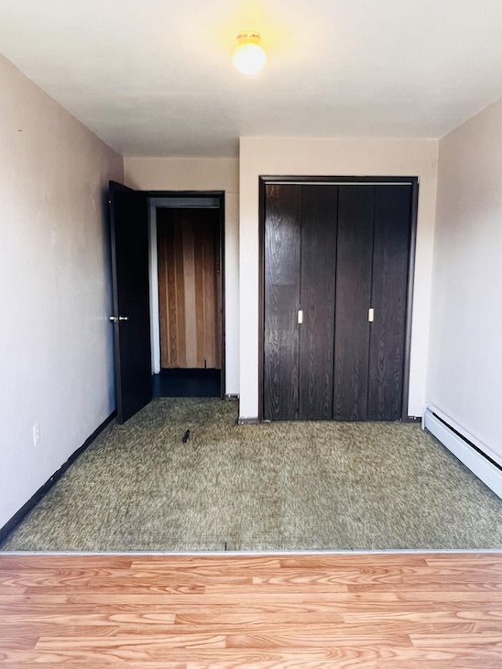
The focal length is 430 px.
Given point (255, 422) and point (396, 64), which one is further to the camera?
point (255, 422)

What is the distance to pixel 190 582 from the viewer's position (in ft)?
6.31

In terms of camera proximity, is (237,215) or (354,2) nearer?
(354,2)

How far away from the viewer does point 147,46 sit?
2108 mm

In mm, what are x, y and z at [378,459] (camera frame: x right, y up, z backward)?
(951, -929, -3170)

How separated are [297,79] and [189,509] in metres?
2.56

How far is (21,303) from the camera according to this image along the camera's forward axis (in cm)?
240

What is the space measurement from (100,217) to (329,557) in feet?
10.2

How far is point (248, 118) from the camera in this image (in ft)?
10.3

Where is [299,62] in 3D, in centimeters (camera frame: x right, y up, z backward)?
(25, 143, -226)

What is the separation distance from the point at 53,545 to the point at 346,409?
8.55 ft

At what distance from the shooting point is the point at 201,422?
3974 mm

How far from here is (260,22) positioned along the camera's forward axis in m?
1.92

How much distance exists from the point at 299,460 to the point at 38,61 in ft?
9.57

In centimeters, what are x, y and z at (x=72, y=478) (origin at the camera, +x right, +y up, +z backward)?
(-120, -97, -290)

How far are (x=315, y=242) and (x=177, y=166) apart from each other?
67.2 inches

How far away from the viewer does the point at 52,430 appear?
9.22 ft

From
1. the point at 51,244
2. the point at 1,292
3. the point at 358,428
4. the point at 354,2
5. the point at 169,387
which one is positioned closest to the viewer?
the point at 354,2

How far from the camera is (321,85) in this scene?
2.53 metres

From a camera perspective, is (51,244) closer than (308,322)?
Yes

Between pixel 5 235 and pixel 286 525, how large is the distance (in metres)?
2.14

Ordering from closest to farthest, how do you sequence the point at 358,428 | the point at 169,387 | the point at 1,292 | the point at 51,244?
the point at 1,292
the point at 51,244
the point at 358,428
the point at 169,387

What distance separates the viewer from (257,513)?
8.07 ft
